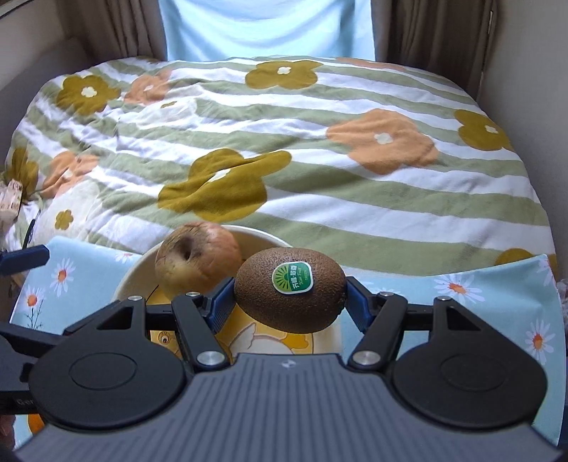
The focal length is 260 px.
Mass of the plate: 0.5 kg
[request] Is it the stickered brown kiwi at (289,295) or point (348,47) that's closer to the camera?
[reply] Comparing how far the stickered brown kiwi at (289,295) and point (348,47) are from the camera, the nearer is the stickered brown kiwi at (289,295).
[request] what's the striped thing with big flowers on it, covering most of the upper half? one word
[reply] Bedding
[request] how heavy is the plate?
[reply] The plate's mass is 0.5 kg.
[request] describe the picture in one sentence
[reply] A black gripper holds a brown oval item with a green sticker over a pale plate with a round, speckled brownish item on it, with a blue daisy-print cloth below and striped floral bedding behind.
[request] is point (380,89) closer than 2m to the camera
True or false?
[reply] True
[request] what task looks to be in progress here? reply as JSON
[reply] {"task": "moving a brown oval item with a green sticker using a gripper, above or near a plate"}
